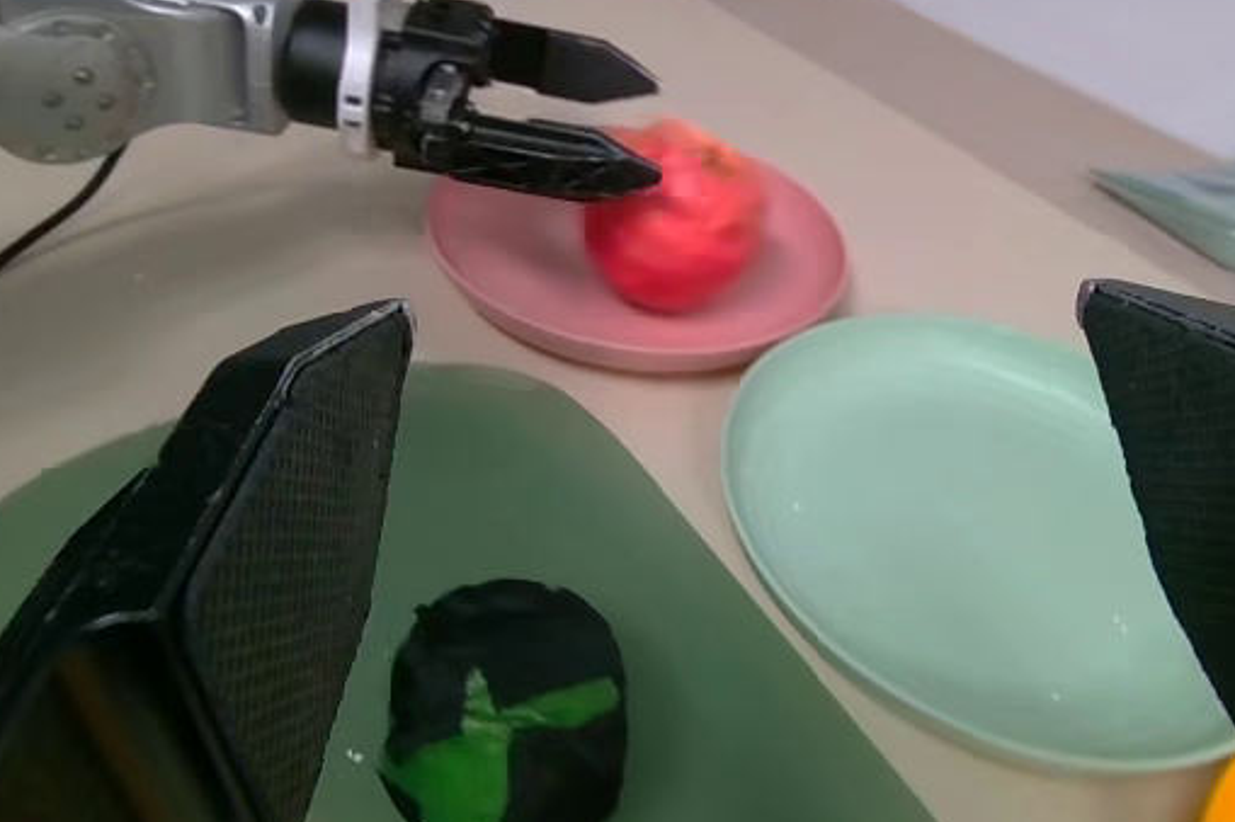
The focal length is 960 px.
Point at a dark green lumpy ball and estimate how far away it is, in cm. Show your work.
Position in the image: (503, 760)
Opposite edges: (391, 717), (624, 717)
Size in pixels = 624 - 391 = 233 px
Real size ≈ 5.1 cm
Depth = focal length · real size / size in pixels = 960 · 5.1 / 233 = 21.0 cm
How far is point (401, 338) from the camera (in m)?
0.097
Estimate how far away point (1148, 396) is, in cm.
8.7
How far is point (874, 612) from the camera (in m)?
0.294
